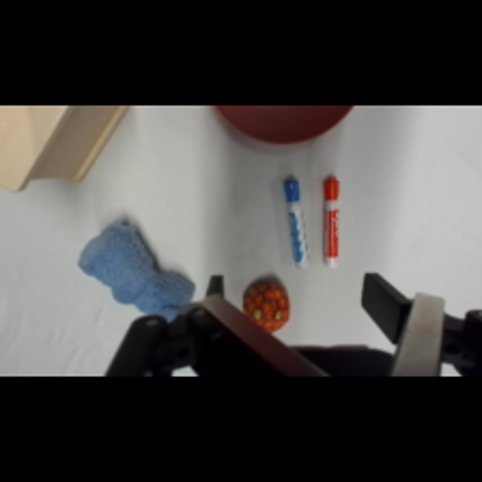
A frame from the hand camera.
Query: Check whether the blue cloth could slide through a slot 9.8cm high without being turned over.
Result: Yes
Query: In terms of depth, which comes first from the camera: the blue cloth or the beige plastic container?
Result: beige plastic container
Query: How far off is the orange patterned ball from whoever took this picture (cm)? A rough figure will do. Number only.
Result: 34
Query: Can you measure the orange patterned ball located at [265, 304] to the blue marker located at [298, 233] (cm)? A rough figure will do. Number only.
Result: 10
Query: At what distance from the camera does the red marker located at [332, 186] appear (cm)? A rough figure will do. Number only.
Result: 33
